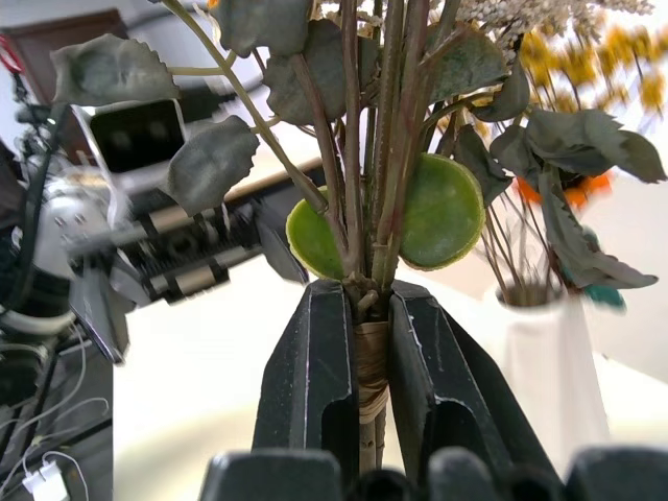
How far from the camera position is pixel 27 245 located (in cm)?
25.9

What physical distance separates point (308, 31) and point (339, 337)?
63mm

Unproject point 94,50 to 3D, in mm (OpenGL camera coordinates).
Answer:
(-66, 56, -115)

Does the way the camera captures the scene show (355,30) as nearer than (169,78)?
Yes

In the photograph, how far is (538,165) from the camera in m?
0.140

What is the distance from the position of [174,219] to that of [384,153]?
5.70 inches

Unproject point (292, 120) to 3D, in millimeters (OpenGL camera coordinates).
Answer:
(-8, 30, -94)

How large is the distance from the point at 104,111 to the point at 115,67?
78 millimetres

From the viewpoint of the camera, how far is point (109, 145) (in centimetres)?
18.8

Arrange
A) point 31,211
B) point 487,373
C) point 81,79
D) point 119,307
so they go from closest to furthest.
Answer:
1. point 487,373
2. point 81,79
3. point 119,307
4. point 31,211

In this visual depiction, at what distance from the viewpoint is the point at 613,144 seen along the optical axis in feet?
0.405

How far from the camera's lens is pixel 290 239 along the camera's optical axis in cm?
10.2

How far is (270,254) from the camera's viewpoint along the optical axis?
233mm

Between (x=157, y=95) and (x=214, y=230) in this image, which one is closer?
(x=157, y=95)

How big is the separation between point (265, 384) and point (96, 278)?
0.148 metres

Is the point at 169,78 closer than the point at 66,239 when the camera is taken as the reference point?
Yes

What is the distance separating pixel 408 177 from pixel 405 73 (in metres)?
0.021

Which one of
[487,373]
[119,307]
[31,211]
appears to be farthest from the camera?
[31,211]

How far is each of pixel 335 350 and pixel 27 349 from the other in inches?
13.21

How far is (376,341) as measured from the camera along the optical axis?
0.088m

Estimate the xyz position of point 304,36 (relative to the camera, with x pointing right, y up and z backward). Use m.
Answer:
(-0.005, 0.045, -0.086)

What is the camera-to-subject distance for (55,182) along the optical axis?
0.828 ft

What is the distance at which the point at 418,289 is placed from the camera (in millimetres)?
91
